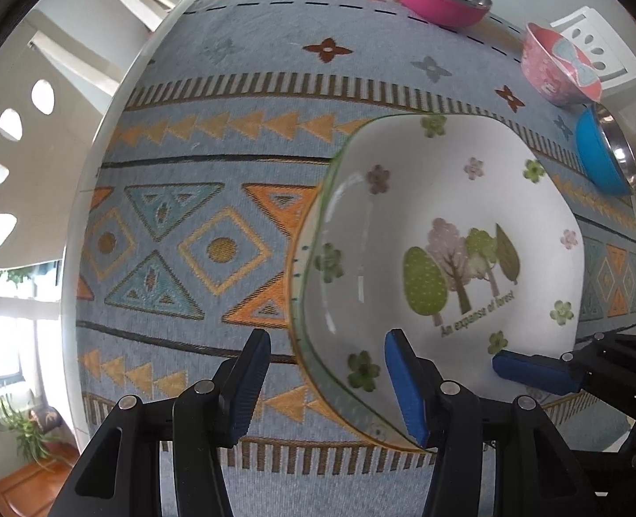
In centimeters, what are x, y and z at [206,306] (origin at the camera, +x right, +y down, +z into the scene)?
(-6.8, 2.9, 15.6)

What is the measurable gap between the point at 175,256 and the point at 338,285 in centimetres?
10.6

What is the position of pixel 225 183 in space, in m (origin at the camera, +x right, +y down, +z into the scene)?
(-0.061, -0.049, 0.167)

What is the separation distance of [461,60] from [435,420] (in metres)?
0.314

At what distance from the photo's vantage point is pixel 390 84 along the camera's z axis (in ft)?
0.613

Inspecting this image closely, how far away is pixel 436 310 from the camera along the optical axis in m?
0.145

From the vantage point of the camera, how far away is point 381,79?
18.7 cm

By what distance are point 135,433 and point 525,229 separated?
21.9 centimetres

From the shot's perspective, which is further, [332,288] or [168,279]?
[168,279]

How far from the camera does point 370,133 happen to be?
0.134 metres

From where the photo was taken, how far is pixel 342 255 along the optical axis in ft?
0.445

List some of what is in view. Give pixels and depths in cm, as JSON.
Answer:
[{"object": "desk", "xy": [248, 102], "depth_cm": 17.7}]

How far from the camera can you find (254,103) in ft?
0.582

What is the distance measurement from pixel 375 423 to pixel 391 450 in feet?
0.236

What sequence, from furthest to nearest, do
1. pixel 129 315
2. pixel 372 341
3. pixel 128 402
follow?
pixel 129 315, pixel 372 341, pixel 128 402

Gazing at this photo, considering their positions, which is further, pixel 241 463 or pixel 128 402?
pixel 241 463

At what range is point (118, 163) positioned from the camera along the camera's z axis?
16.6cm

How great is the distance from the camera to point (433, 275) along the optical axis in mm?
148
